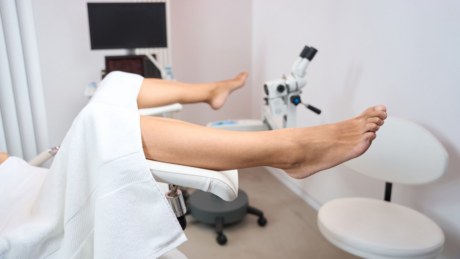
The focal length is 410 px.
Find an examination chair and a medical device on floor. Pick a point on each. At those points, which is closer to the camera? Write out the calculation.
Examination chair: pixel (175, 179), depth ≈ 92.0 cm
Medical device on floor: pixel (272, 109), depth ≈ 175.9 cm
Comparison: 92.0 < 175.9
Closer to the camera: examination chair
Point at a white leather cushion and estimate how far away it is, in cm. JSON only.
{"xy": [379, 229], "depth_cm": 120.8}
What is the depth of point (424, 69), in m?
1.406
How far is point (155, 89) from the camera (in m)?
1.479
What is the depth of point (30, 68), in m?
1.534
